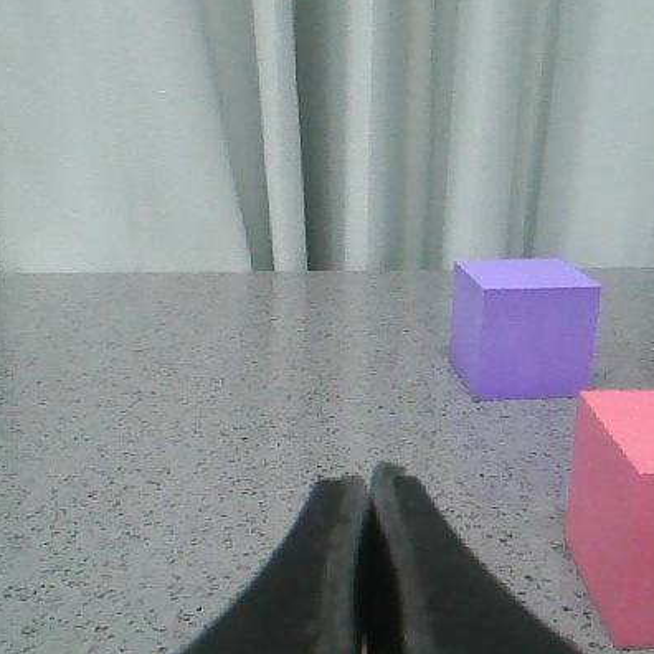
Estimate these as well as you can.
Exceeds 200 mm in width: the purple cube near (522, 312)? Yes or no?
no
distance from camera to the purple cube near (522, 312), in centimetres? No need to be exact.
40 cm
